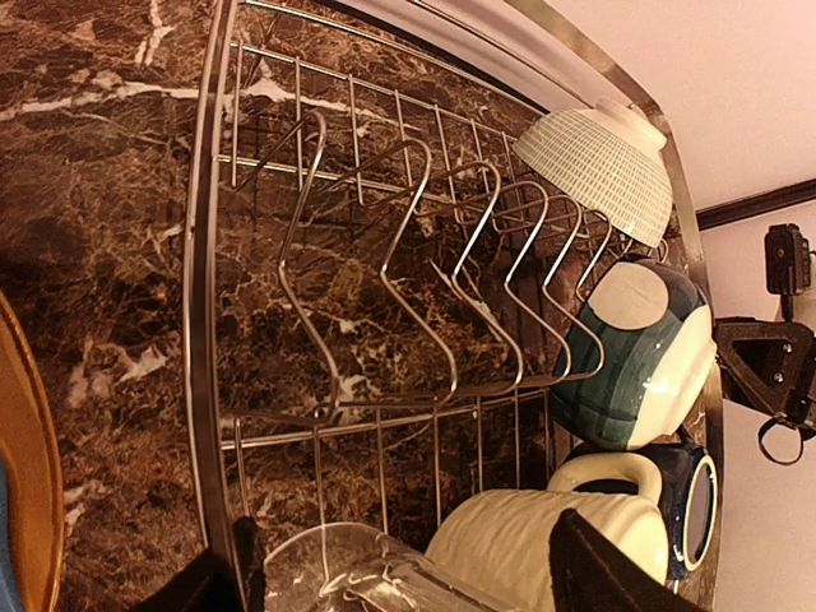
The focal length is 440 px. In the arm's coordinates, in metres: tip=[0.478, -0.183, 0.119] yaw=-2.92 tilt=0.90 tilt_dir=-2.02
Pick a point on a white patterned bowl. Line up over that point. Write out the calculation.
White patterned bowl: at (599, 153)
Going straight down, the gripper lands at: (261, 482)
Error right in the image: about 0.130 m
Error up in the image: about 0.155 m
Image right, in the arm's axes = (cos(yaw), sin(yaw)) = (cos(-2.92), sin(-2.92)) = (-0.976, -0.220)
Image up, in the arm's axes = (-sin(yaw), cos(yaw)) = (0.220, -0.976)
Move = error right * image right + error up * image up = 0.130 * (-0.976, -0.220) + 0.155 * (0.220, -0.976) = (-0.093, -0.180) m
Goal = tip + move = (0.478, -0.183) + (-0.093, -0.180) = (0.385, -0.363) m
Distance to move = sqrt((-0.093)^2 + (-0.180)^2) = 0.203 m
Lined up before the move (within 0.02 m)? 0.203 >= 0.02, so no
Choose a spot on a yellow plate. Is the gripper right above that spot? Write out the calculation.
Yellow plate: at (29, 451)
Going straight down, the gripper lands at: (261, 482)
Error right in the image: about -0.091 m
Error up in the image: about 0.012 m
Image right, in the arm's axes = (cos(yaw), sin(yaw)) = (cos(-2.92), sin(-2.92)) = (-0.976, -0.220)
Image up, in the arm's axes = (-sin(yaw), cos(yaw)) = (0.220, -0.976)
Move = error right * image right + error up * image up = -0.091 * (-0.976, -0.220) + 0.012 * (0.220, -0.976) = (0.091, 0.008) m
Goal = tip + move = (0.478, -0.183) + (0.091, 0.008) = (0.569, -0.175) m
Distance to move = sqrt(0.091^2 + 0.008^2) = 0.091 m
Lined up (within 0.02 m)? 0.091 >= 0.02, so no
